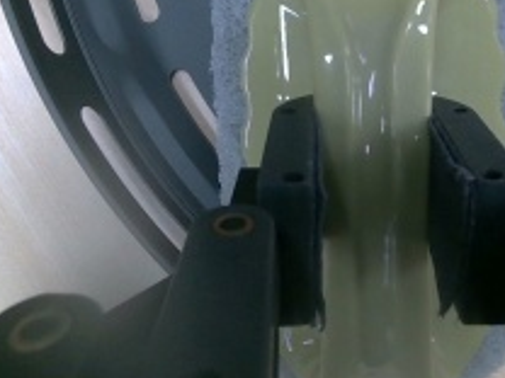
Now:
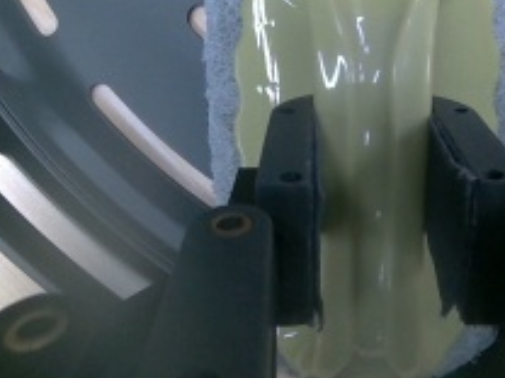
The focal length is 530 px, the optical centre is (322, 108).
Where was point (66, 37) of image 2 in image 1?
[162, 25]
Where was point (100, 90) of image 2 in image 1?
[180, 75]
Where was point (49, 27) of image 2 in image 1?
[151, 16]
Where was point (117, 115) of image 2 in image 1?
[191, 100]
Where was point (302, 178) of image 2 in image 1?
on the gripper
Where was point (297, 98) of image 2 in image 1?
moved
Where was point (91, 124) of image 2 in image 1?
[165, 100]
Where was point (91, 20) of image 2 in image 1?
[186, 18]
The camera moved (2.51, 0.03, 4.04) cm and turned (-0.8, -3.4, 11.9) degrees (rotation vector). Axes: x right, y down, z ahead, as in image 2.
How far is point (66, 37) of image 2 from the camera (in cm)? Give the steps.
Match in image 1: (162, 25)
Lens distortion: small
Corrected for the turn = (162, 25) rotated by (0.8, 3.4, -11.9) degrees = (181, 50)
Shift in x = 181 - 66 = 115 px
Pixels from centre = 181 - 322 = -141 px
Depth = (focal length * move right - pixels from centre * move ahead) / shift = (530 * 2.51 - (-141) * 4.04) / 115 = (1330.3 - (-569.64)) / 115 = 1899.94 / 115 = 16.5 cm
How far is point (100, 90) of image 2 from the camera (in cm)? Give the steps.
Match in image 1: (180, 75)
Lens distortion: small
Corrected for the turn = (180, 75) rotated by (0.8, 3.4, -11.9) degrees = (208, 95)
Shift in x = 208 - 100 = 108 px
Pixels from centre = 208 - 322 = -114 px
Depth = (focal length * move right - pixels from centre * move ahead) / shift = (530 * 2.51 - (-114) * 4.04) / 108 = (1330.3 - (-460.56)) / 108 = 1790.86 / 108 = 16.6 cm
